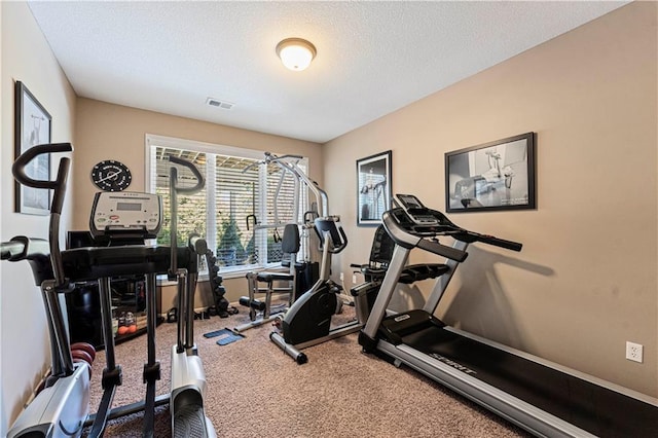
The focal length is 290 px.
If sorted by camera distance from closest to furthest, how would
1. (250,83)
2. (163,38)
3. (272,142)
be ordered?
(163,38), (250,83), (272,142)

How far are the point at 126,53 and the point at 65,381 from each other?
2.33 m

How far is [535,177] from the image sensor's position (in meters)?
2.31

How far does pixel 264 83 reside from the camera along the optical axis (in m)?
2.86

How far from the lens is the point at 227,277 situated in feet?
13.2

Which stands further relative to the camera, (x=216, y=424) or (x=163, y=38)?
(x=163, y=38)

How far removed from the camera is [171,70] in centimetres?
259

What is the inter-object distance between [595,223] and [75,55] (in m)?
4.10

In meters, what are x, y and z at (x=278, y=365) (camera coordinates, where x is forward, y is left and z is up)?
(2.38, 0.41, -1.19)

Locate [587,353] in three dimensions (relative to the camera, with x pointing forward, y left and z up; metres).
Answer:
(2.04, -1.81, -0.94)

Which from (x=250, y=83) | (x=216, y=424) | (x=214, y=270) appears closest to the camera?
(x=216, y=424)

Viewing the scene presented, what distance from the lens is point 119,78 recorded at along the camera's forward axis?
2719 mm

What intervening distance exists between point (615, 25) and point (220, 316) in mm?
4388

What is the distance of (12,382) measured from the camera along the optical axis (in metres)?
1.59

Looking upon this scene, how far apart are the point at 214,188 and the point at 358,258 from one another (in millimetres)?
2235

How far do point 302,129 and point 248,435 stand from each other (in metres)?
3.64

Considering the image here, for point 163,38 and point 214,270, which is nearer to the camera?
point 163,38

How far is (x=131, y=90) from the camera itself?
9.77 feet

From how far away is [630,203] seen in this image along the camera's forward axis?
186cm

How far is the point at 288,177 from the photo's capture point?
186 inches

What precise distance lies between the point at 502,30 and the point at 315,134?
2814mm

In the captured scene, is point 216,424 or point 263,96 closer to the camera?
point 216,424

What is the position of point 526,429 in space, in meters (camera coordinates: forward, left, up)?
(1.53, -1.04, -1.10)
